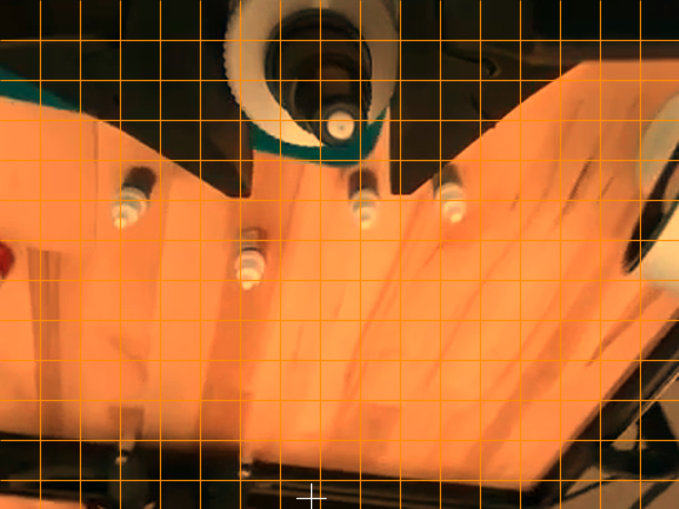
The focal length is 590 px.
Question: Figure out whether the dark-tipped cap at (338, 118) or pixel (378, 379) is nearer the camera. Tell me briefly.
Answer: That would be the dark-tipped cap at (338, 118).

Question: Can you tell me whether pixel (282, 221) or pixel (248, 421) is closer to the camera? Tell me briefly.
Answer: I'd say pixel (282, 221).

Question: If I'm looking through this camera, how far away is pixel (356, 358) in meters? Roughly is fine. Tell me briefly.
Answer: That's 0.49 m.

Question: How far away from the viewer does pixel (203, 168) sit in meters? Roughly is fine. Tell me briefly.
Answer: 0.09 m or so.

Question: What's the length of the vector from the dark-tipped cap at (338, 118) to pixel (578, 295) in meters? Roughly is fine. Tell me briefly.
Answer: About 0.42 m, straight-line.

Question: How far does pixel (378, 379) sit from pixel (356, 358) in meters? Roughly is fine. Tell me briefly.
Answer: My estimate is 0.03 m.

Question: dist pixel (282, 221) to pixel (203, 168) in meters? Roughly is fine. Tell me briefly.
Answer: Somewhere around 0.31 m.

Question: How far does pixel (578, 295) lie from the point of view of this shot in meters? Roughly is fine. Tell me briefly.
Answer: Around 0.45 m.

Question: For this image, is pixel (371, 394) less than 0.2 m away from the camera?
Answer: No

